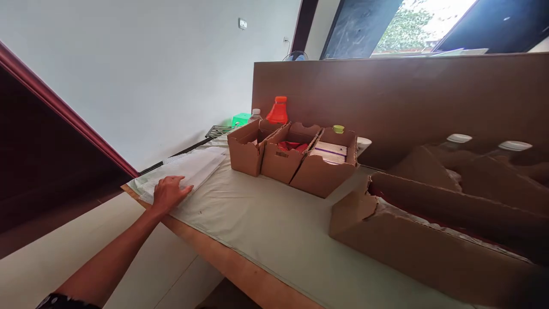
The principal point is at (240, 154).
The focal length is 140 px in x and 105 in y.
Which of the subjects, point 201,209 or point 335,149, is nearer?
point 201,209

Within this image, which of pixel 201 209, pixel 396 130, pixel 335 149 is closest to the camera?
pixel 201 209

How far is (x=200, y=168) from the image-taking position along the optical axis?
0.49m

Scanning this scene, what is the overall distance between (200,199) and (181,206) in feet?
0.19

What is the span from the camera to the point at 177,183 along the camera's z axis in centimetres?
38.4

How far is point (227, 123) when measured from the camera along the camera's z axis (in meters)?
1.67

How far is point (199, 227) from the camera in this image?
0.34m

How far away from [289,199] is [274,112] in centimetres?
41.0

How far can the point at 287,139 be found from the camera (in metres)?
0.57

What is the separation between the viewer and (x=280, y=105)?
50.0cm

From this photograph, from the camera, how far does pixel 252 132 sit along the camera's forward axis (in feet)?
1.71

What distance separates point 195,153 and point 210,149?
0.07 m

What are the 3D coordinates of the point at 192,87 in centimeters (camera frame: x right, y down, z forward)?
(-59.7, -111.6, 168.7)

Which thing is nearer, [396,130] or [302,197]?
[302,197]

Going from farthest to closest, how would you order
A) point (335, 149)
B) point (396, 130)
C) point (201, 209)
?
point (396, 130), point (335, 149), point (201, 209)

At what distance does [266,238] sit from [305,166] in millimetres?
253

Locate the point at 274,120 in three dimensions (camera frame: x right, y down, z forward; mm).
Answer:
(131, -177, 523)

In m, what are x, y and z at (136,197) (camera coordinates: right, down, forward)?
(-0.337, 0.179, 0.439)

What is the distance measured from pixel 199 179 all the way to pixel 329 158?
42.5cm

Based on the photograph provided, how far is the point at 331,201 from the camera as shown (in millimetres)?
405

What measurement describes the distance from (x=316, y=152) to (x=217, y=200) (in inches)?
14.42

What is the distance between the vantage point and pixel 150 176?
51.1cm
